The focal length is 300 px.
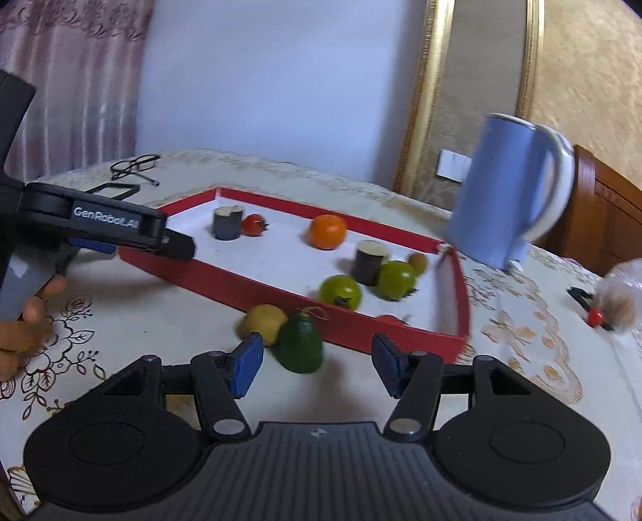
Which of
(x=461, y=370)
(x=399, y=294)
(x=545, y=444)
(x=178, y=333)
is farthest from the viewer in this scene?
(x=399, y=294)

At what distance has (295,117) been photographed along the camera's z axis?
1.012 meters

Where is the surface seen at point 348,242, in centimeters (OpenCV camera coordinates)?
(3.7, -3.1, 36.7)

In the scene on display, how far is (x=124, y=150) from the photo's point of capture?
3.868 ft

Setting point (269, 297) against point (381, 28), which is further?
point (381, 28)

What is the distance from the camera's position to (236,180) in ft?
1.871

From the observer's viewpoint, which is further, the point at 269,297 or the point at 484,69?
the point at 484,69

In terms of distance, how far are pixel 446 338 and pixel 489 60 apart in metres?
1.010

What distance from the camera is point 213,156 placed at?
78.1 centimetres

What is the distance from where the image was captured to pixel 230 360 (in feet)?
0.309

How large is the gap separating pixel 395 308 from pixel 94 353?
0.246m

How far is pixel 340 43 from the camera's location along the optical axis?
0.859m

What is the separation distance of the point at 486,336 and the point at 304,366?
0.178m

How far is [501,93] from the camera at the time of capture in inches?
28.50

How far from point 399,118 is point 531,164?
70.7 centimetres

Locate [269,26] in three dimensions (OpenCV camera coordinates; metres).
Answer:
(-0.185, -0.935, 0.871)

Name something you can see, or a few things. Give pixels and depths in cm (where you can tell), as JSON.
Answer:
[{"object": "green avocado", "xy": [300, 346], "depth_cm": 17.2}, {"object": "yellow lemon", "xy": [264, 322], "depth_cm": 18.5}, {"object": "blue kettle", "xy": [509, 192], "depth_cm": 36.2}, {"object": "red box", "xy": [279, 293], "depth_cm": 19.9}, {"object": "loose cherry tomato", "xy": [595, 317]}]

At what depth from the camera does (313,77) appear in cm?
93.5
